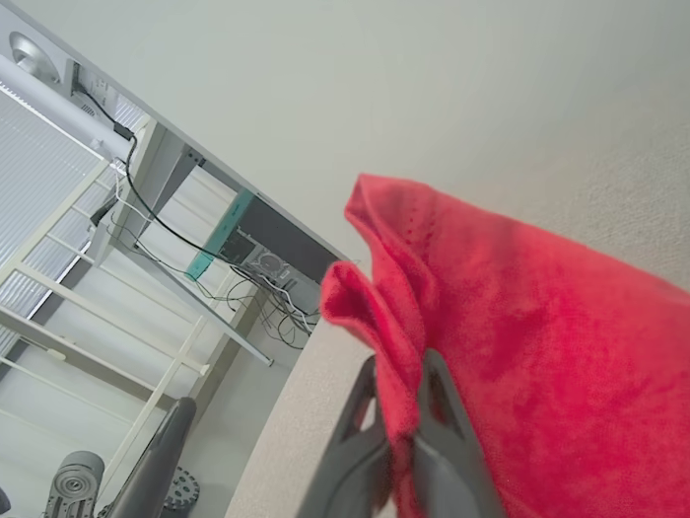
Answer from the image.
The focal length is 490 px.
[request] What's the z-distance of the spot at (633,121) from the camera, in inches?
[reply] 13.6 inches
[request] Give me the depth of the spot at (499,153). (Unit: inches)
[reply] 31.3 inches
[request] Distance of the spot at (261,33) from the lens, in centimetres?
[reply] 82.9 centimetres
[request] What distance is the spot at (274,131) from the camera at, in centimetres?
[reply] 97.7 centimetres
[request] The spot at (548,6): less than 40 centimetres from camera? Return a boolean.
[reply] false
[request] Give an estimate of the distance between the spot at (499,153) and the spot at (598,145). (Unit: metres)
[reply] 0.447 metres
